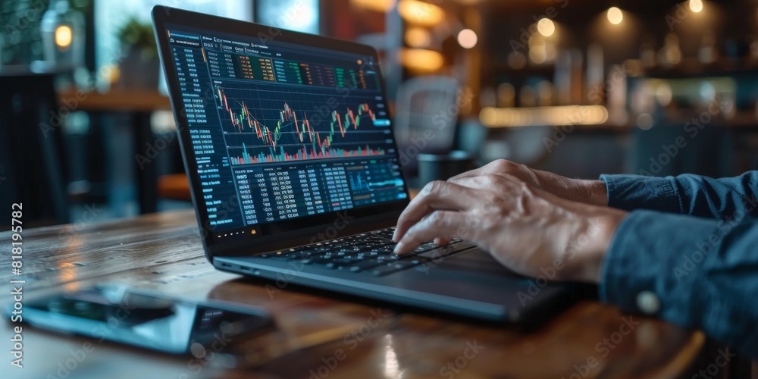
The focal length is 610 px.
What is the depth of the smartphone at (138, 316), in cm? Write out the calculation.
Edge pixels: (5, 309), (273, 324)
Real size across the line of sight ~ 17.2 cm
Size in pixels = sqrt((273 - 5)**2 + (324 - 309)**2) = 268 px
Depth = focal length * real size / size in pixels = 610 * 17.2 / 268 = 39.1 cm
